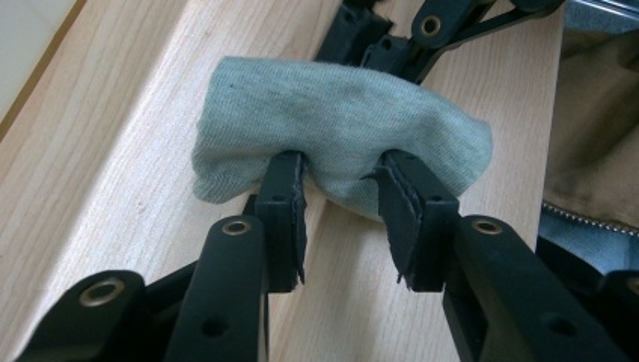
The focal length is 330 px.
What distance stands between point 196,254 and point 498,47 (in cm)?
16.2

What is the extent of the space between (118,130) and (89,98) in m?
0.020

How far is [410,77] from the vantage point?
0.329ft

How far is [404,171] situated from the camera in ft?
0.257

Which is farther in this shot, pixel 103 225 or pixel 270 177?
pixel 103 225

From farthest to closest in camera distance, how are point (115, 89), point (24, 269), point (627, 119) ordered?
point (627, 119), point (115, 89), point (24, 269)

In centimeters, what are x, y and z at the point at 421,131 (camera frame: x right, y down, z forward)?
(2.6, -1.2, 8.1)

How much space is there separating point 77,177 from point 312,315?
106mm

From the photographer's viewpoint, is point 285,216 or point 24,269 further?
point 24,269

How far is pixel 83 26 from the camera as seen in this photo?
0.475ft

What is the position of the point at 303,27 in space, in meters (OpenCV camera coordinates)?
(-0.007, -0.070, 0.150)

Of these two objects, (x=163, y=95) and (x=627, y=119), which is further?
(x=627, y=119)

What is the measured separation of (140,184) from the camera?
12.8 cm

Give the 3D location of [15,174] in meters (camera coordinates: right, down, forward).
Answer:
(-0.118, -0.002, 0.126)

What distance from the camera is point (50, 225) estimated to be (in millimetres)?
122

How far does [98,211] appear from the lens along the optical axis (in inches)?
4.89

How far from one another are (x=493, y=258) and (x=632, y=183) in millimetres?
186

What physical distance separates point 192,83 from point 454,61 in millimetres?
118

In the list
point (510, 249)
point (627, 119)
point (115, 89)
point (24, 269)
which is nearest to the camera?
point (510, 249)

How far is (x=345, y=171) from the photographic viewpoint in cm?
9.0

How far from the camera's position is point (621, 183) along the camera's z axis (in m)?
0.182

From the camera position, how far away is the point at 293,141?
8.4 centimetres
